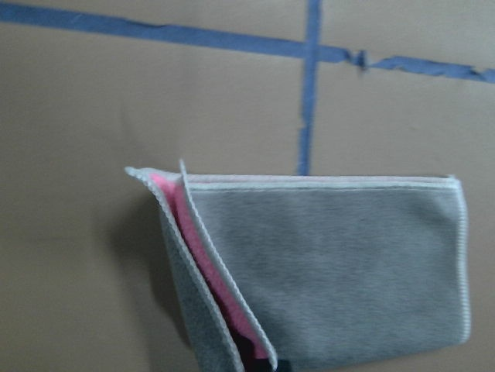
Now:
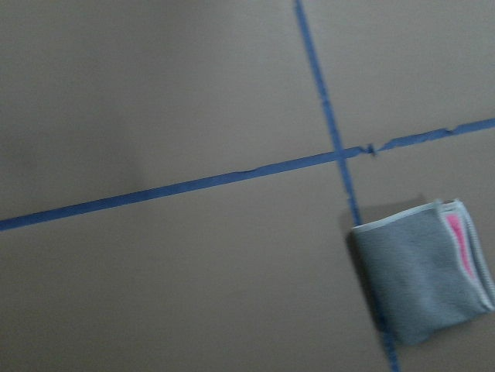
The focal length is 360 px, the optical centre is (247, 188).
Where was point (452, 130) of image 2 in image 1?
[479, 73]
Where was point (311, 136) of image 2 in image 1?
[275, 3]
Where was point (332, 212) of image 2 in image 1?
[276, 142]
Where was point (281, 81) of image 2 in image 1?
out of view
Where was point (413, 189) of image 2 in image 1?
[404, 142]
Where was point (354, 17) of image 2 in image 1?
out of view
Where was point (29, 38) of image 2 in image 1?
out of view
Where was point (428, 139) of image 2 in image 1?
[444, 73]
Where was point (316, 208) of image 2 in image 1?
[252, 126]
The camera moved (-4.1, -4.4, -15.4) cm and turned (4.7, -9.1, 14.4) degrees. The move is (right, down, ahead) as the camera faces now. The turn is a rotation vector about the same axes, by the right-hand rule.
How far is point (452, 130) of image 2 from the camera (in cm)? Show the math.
In image 1: (479, 73)
Lens distortion: small
Without the rotation = (479, 73) rotated by (-4.7, 9.1, -14.4) degrees = (523, 28)
Parallax in y = 28 − 130 = -102 px
Pixels from centre = 28 − 188 = -160 px
Depth = (focal length × move down − pixels from centre × move ahead) ÷ parallax = (360 × (-4.4) − (-160) × (-15.4)) ÷ (-102) = (-1584 − 2464) ÷ (-102) = -4048 ÷ (-102) = 39.7 cm
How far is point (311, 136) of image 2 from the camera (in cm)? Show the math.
In image 1: (275, 3)
Lens distortion: small
Without the rotation = (275, 3) rotated by (-4.7, 9.1, -14.4) degrees = (288, 28)
Parallax in y = 28 − 136 = -108 px
Pixels from centre = 28 − 188 = -160 px
Depth = (focal length × move down − pixels from centre × move ahead) ÷ parallax = (360 × (-4.4) − (-160) × (-15.4)) ÷ (-108) = (-1584 − 2464) ÷ (-108) = -4048 ÷ (-108) = 37.5 cm
